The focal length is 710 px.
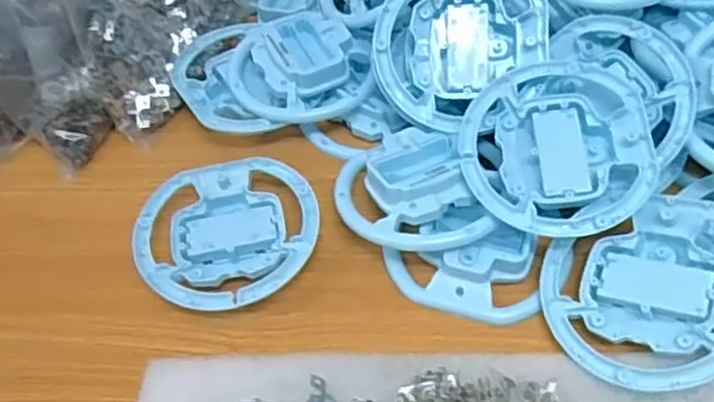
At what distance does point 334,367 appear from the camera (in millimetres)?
367

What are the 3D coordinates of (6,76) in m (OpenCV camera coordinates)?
(-0.230, -0.082, 0.467)

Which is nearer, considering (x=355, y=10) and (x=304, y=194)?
(x=304, y=194)

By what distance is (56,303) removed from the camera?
1.373 ft

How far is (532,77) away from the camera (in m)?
0.415

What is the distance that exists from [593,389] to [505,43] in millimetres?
209

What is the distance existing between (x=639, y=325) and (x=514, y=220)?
0.081 m

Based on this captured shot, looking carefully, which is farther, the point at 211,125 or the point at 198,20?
the point at 198,20

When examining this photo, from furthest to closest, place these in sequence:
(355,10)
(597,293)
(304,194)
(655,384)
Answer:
(355,10) → (304,194) → (597,293) → (655,384)

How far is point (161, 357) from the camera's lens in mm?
378

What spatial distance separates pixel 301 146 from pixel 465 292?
0.163 metres

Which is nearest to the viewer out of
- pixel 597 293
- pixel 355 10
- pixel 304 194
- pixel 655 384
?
pixel 655 384

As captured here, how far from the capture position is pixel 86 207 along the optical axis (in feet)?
1.516

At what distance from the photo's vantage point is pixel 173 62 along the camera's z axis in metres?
0.501

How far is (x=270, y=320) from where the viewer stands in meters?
0.392

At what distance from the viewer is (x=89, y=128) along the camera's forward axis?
47.7 cm

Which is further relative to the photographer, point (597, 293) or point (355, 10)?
point (355, 10)

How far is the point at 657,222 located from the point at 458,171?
0.355 ft

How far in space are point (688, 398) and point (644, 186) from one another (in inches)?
4.25

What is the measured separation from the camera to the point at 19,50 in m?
0.468

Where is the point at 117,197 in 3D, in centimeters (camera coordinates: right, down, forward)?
(-15.7, -0.2, 46.6)

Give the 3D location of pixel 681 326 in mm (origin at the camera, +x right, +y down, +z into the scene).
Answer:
(159, 62, 349)

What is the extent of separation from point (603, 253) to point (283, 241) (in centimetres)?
17.6
